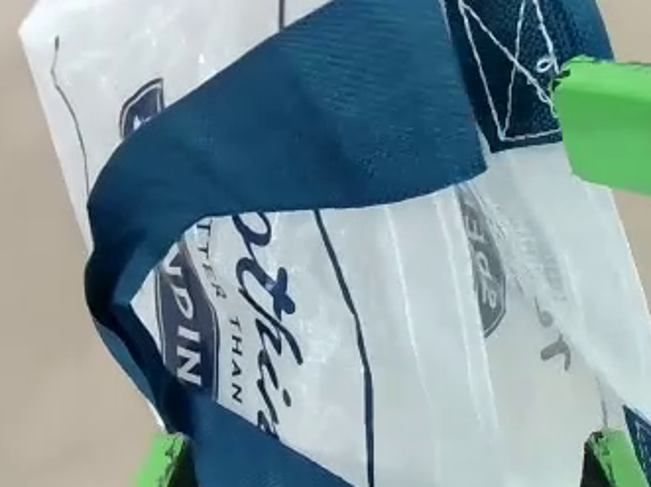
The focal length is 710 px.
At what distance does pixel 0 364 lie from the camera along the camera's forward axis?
1.222 ft

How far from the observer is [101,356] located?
0.392 m

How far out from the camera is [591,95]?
0.366ft

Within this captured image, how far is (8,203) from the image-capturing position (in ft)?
1.195

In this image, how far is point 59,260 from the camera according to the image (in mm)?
378

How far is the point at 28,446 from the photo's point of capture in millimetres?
382

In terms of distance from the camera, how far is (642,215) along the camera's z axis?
0.521 meters

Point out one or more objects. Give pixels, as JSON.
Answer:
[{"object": "navy strap", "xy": [309, 124]}]

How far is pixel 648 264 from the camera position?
1.742ft
